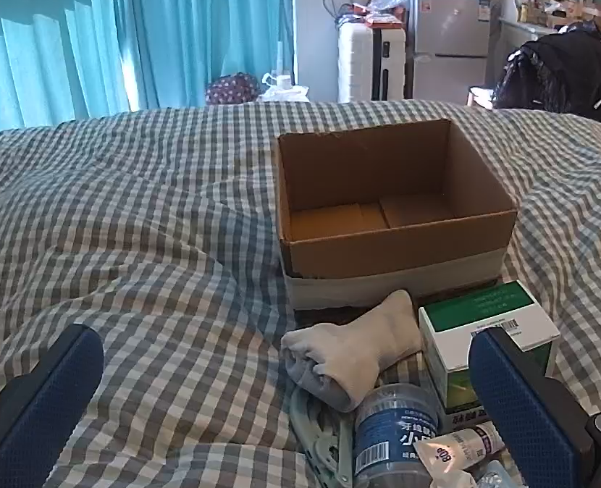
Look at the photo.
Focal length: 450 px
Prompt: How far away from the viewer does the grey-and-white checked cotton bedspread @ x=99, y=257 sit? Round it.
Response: About 0.44 m.

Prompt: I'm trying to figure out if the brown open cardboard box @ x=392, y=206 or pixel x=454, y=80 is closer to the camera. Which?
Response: The brown open cardboard box @ x=392, y=206.

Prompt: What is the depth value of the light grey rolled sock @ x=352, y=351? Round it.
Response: About 0.34 m.

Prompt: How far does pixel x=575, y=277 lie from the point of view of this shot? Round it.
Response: About 0.43 m.

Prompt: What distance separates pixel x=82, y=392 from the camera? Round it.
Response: About 0.09 m.

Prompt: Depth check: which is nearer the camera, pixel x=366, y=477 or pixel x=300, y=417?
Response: Pixel x=366, y=477.

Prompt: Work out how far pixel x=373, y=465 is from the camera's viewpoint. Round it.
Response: About 0.26 m.

